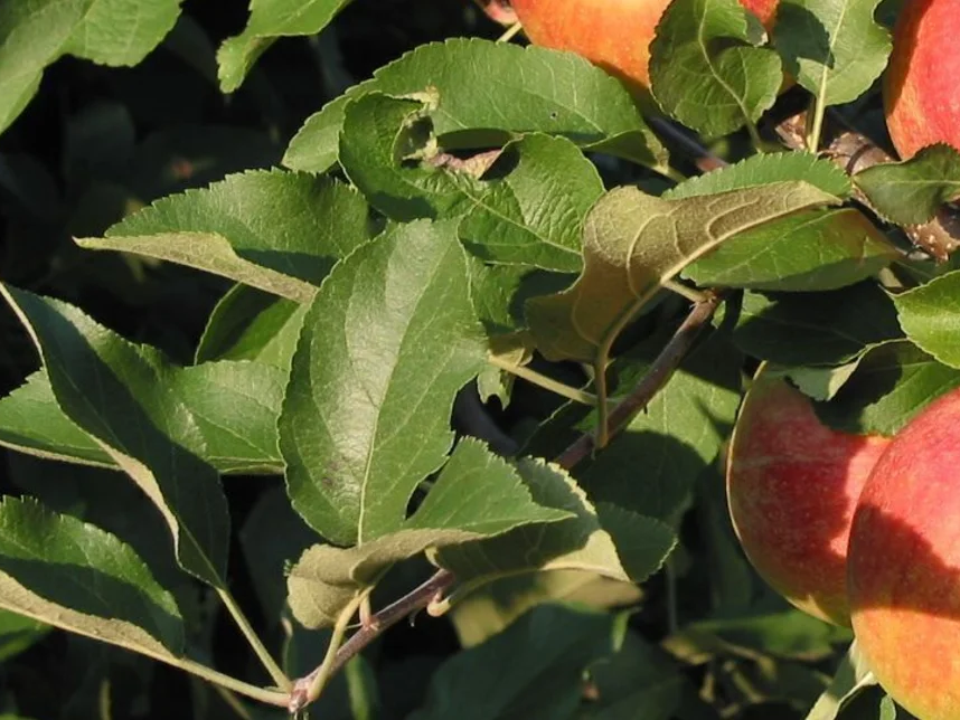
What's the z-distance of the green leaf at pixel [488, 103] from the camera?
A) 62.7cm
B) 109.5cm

A)

